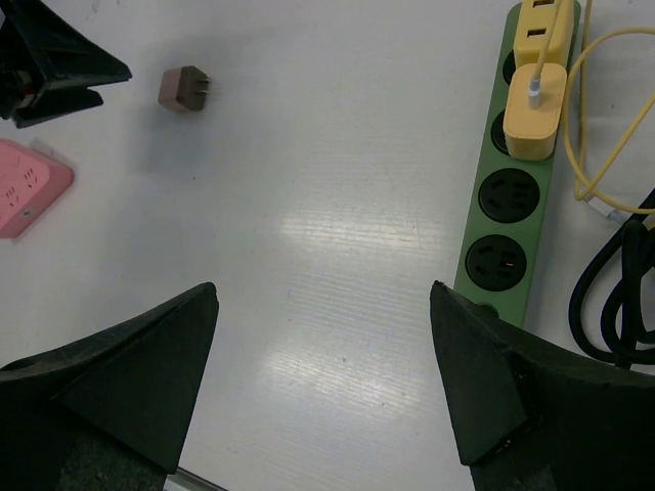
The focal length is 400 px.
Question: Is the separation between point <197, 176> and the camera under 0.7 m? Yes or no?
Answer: yes

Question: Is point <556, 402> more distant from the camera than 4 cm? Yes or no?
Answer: yes

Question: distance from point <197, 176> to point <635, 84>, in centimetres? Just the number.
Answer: 38.1

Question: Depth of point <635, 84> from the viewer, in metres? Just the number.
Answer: 0.264

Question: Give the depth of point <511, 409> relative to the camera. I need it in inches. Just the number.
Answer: 3.1

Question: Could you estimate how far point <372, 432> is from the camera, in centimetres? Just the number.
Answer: 30.5

